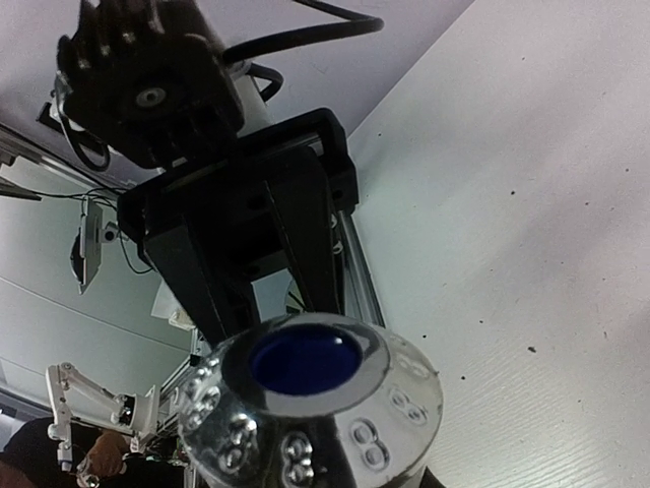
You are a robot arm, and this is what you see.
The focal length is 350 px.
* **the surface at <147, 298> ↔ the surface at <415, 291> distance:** 140 centimetres
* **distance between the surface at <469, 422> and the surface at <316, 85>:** 56 centimetres
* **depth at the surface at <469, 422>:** 24 centimetres
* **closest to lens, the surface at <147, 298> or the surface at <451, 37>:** the surface at <451, 37>
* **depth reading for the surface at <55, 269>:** 125 centimetres
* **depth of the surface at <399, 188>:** 45 centimetres
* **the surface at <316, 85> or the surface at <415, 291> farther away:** the surface at <316, 85>
